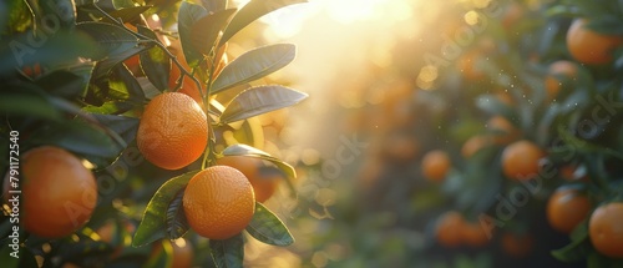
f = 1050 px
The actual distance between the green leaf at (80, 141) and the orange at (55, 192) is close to 2 inches.
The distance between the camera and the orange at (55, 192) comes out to 33 inches.
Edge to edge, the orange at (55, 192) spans 3 inches.
